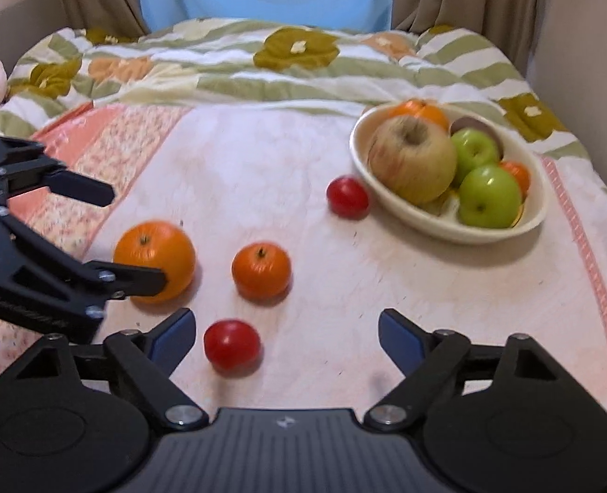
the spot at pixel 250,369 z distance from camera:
0.204 m.
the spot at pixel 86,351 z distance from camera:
0.078 m.
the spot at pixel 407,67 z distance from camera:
0.830 m.
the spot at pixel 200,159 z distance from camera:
0.336 m.
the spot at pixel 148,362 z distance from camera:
0.075 m.
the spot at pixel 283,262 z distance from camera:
0.225 m.
